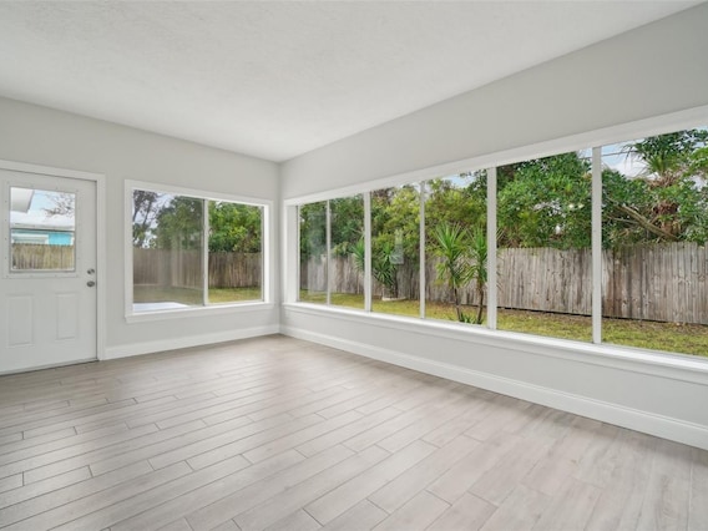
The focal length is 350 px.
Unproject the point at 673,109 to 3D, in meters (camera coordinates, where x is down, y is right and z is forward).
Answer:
(-1.09, 2.22, 2.46)

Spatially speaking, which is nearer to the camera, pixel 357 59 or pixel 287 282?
pixel 357 59

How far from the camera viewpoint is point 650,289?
108 inches

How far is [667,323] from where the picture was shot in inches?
105

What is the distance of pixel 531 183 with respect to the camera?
3.28m

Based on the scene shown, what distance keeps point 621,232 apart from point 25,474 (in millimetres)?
4350

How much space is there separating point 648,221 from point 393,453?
8.42 feet

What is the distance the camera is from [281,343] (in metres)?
5.25

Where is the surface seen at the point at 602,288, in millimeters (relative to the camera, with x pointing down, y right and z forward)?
(189, 2033, 2895)

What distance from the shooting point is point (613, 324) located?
2855 millimetres

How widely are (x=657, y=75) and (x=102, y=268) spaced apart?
18.7 ft

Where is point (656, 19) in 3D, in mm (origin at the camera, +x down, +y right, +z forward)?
(-1742, 2140, 2506)

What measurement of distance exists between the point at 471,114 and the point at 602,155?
124cm

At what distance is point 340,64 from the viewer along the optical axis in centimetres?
306

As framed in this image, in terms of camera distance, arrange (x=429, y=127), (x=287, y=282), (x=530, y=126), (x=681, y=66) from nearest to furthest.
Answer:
(x=681, y=66), (x=530, y=126), (x=429, y=127), (x=287, y=282)

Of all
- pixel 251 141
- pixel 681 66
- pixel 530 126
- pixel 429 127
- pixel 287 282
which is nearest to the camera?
pixel 681 66

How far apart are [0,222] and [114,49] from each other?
7.79 ft

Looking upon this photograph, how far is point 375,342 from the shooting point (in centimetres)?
446

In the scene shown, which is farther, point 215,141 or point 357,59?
point 215,141

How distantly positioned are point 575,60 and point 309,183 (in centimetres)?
363

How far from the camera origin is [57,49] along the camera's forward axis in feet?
9.34

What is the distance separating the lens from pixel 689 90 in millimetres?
2409

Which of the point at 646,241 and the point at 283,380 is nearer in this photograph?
the point at 646,241
